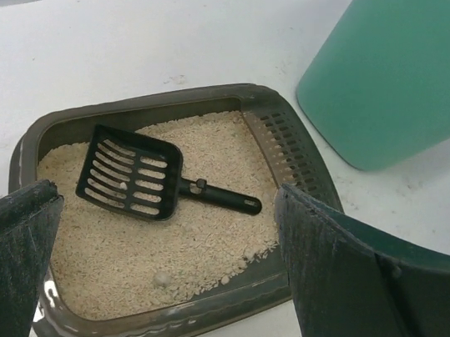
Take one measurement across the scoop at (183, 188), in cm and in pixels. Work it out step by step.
True size ≈ 22.2 cm
Opposite edges: (84, 161), (260, 210)
Size in the image = √((260 − 84)² + (210 − 161)²) = 183 px
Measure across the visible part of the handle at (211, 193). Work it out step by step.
True size ≈ 10.9 cm
Opposite edges: (179, 182), (261, 210)
Size in the image = √((261 − 179)² + (210 − 182)²) = 87 px
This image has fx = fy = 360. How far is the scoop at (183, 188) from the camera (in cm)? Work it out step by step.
Depth = focal length × true size ÷ size in the image = 360 × 22.2 ÷ 183 = 43.7 cm
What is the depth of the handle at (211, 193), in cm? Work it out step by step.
Depth = focal length × true size ÷ size in the image = 360 × 10.9 ÷ 87 = 45.1 cm
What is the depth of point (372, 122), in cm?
42.1
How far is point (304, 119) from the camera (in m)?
0.541
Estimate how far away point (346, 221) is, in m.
0.098
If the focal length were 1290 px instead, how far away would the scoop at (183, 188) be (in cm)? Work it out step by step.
Depth = focal length × true size ÷ size in the image = 1290 × 22.2 ÷ 183 = 156.5 cm
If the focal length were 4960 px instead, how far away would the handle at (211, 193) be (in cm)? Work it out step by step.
Depth = focal length × true size ÷ size in the image = 4960 × 10.9 ÷ 87 = 621.4 cm
